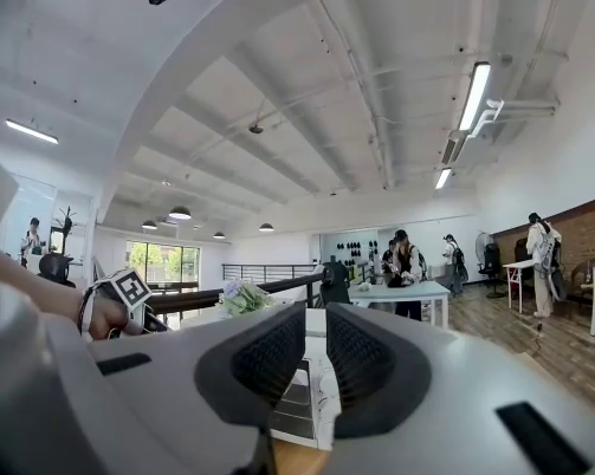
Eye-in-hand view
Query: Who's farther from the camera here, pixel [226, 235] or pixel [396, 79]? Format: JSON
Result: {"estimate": "pixel [226, 235]"}
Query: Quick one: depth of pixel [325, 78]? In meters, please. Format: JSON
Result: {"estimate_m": 1.97}
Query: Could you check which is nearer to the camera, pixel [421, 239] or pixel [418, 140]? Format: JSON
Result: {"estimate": "pixel [418, 140]"}
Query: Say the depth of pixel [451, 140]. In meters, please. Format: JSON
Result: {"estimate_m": 2.01}
